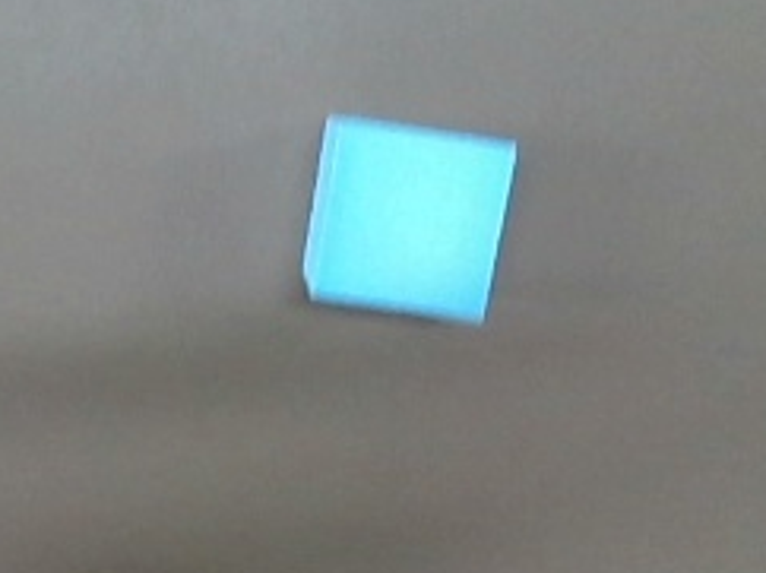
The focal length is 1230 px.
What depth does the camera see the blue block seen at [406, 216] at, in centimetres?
about 44.3cm

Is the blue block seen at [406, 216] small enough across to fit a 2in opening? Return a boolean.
false

